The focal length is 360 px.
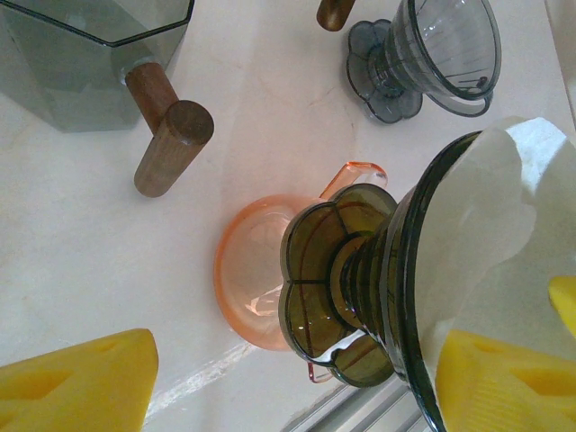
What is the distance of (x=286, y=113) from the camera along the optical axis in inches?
10.60

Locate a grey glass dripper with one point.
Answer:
(441, 54)

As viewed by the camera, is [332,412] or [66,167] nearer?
[66,167]

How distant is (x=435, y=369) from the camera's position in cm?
9.0

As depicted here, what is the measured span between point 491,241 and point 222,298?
163 millimetres

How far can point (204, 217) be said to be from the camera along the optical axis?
0.229 meters

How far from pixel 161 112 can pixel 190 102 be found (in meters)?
0.014

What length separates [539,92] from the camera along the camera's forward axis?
0.487 m

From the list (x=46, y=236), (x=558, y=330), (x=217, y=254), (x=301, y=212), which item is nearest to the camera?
(x=558, y=330)

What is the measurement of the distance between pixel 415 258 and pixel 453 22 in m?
0.276

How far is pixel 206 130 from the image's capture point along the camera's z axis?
0.453 feet

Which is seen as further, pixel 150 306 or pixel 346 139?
pixel 346 139

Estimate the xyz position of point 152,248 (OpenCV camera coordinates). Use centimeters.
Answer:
(-8.1, 2.0, 21.1)

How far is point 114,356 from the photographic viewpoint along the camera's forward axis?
75 mm

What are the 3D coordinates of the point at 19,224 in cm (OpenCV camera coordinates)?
(-13.8, 0.5, 18.0)

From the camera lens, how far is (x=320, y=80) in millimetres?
289

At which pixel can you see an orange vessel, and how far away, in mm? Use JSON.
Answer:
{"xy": [247, 270], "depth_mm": 235}

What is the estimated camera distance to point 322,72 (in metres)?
0.291

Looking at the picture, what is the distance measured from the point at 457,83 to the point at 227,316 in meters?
0.255

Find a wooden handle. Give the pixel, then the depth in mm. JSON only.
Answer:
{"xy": [171, 144], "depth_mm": 137}
